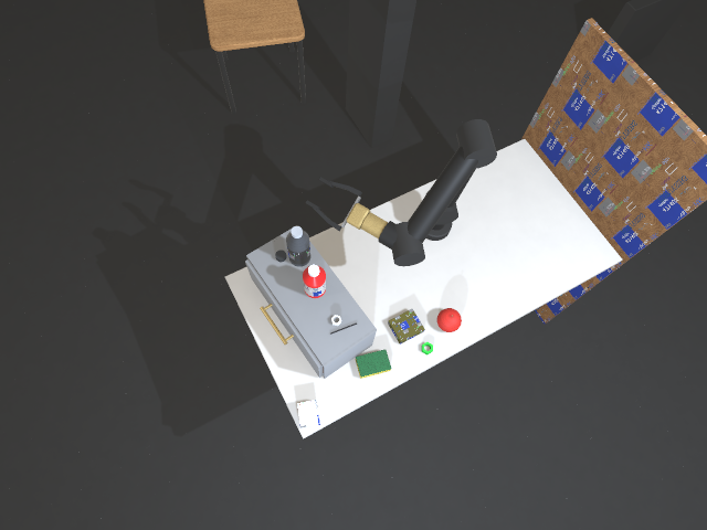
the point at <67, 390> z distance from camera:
7 ft
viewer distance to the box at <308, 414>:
5 ft
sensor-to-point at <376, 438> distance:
7 ft
